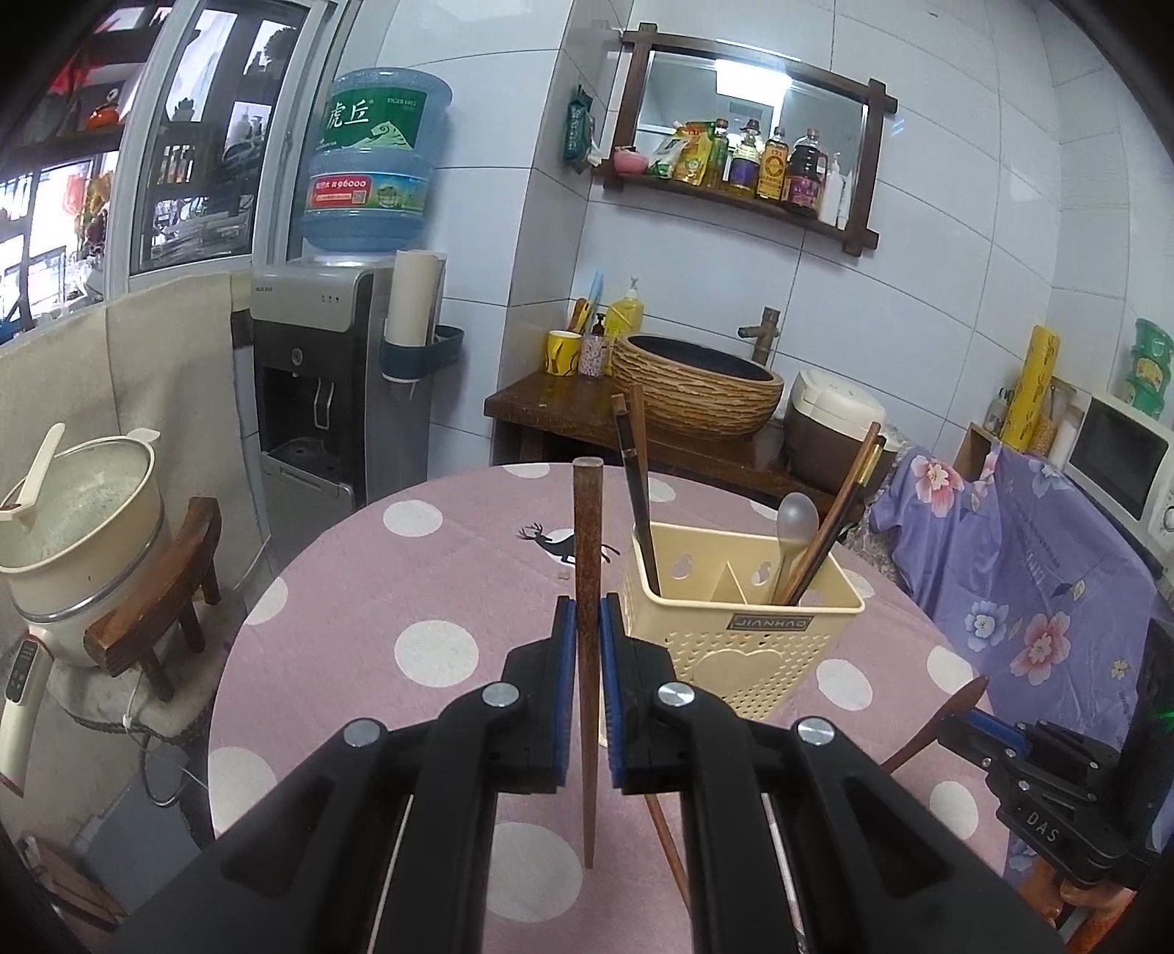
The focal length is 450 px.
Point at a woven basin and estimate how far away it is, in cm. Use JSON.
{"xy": [703, 392], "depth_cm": 79.5}
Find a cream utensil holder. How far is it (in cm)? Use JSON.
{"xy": [731, 643], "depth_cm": 23.0}
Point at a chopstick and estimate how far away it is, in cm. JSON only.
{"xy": [789, 594], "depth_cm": 27.9}
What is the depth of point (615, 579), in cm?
45.9
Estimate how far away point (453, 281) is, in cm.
85.1
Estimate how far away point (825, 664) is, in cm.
38.8
